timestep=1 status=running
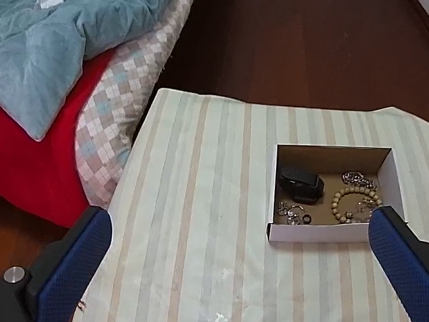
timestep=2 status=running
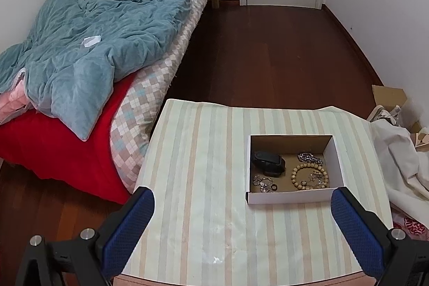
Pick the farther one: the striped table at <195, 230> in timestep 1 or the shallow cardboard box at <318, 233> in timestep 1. That's the striped table.
